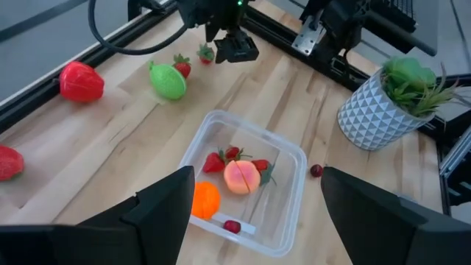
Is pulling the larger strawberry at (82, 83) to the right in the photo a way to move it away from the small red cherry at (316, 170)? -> no
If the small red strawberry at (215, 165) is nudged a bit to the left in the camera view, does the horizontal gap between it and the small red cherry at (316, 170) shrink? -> no
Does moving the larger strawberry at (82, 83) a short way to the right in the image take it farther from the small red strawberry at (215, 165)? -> no
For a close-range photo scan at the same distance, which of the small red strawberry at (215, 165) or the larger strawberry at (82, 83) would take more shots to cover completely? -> the larger strawberry
